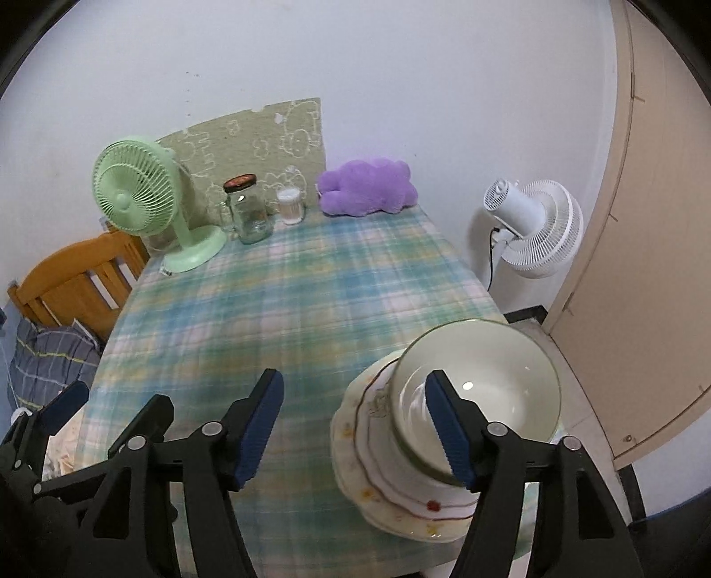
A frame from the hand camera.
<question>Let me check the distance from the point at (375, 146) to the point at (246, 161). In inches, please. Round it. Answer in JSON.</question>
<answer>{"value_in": 12}</answer>
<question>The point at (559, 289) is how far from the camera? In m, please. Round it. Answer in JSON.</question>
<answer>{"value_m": 1.05}</answer>
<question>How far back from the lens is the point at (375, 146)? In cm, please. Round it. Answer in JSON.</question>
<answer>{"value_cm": 59}</answer>
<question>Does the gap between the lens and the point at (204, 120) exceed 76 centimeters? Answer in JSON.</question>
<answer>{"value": false}</answer>
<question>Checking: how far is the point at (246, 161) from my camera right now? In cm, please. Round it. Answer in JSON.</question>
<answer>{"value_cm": 55}</answer>
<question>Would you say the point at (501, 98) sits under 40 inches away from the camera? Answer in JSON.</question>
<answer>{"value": true}</answer>
